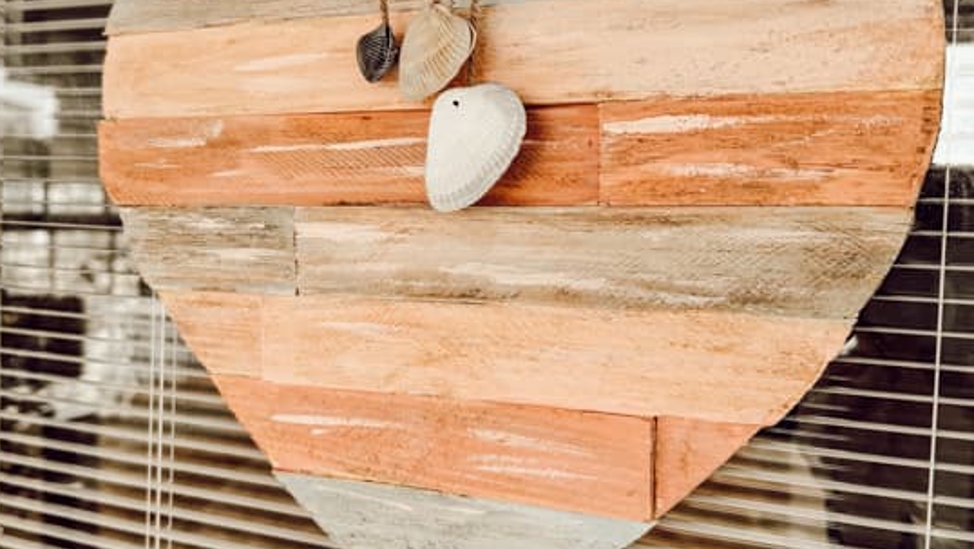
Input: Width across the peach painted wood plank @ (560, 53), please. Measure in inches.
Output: 1.5 inches
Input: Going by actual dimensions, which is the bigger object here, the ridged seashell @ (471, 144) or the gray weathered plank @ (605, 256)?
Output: The gray weathered plank
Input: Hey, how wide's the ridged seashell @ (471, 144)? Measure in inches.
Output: 1.4 inches
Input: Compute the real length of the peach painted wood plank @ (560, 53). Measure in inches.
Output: 13.3 inches
